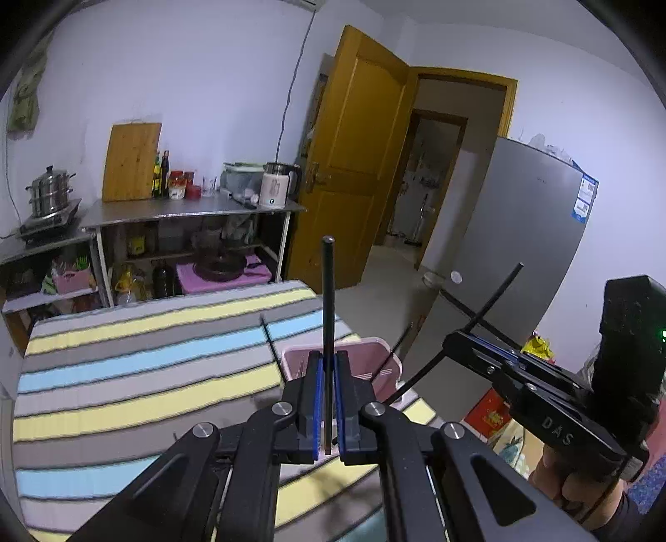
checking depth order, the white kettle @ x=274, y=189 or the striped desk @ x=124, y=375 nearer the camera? the striped desk
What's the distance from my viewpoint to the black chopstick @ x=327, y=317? 0.10 m
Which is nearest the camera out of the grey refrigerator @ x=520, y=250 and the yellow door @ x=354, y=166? the grey refrigerator
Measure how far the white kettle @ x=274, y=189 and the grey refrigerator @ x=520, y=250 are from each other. 1.17 m
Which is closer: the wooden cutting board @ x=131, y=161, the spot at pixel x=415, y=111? the wooden cutting board @ x=131, y=161
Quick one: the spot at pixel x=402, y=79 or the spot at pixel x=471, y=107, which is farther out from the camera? the spot at pixel x=471, y=107
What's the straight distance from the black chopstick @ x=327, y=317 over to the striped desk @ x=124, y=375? 0.43 m
